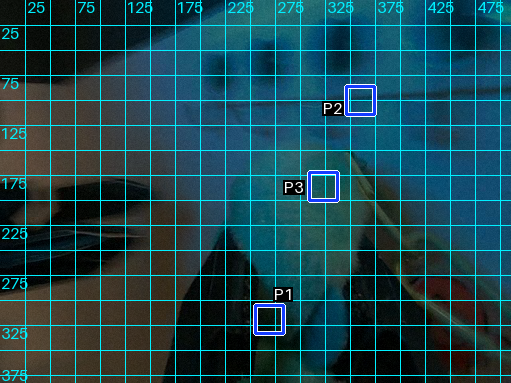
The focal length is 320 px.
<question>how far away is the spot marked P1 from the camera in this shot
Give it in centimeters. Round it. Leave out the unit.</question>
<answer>8</answer>
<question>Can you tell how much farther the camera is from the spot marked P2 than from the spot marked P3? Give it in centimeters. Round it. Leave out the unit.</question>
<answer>4</answer>
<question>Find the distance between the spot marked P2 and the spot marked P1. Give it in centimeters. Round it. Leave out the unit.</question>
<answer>9</answer>
